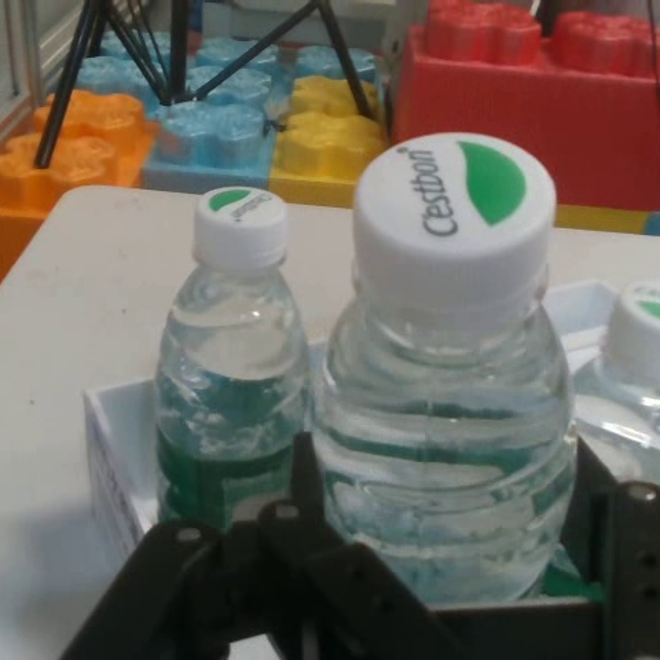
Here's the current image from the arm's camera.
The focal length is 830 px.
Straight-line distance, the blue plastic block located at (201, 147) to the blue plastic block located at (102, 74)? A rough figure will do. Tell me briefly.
Looks like 22 centimeters.
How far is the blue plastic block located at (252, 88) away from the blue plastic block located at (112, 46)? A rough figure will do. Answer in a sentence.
It comes to 24 centimeters.
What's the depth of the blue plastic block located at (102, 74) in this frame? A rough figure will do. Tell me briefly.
110 centimeters.
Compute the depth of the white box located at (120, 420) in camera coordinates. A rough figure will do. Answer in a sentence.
It's roughly 37 centimeters from the lens.
